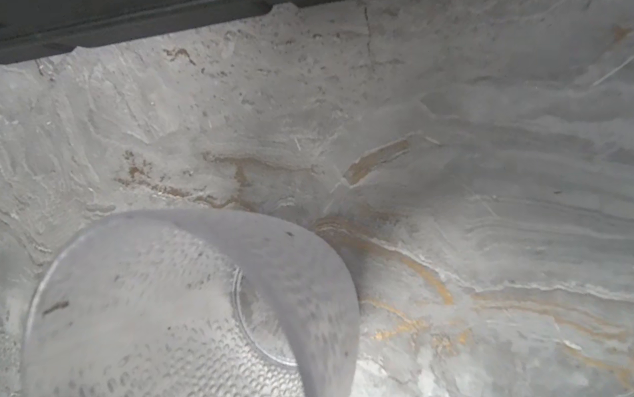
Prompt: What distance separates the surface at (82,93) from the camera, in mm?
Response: 194 mm

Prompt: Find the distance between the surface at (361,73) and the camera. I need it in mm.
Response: 153 mm

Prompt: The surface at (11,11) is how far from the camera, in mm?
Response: 140 mm

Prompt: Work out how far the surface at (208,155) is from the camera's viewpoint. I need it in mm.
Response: 173 mm

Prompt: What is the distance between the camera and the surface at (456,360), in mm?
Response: 146 mm

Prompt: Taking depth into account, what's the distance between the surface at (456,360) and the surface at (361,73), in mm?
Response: 94 mm

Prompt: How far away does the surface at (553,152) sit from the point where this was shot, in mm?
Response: 134 mm

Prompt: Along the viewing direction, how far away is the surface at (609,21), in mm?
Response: 129 mm

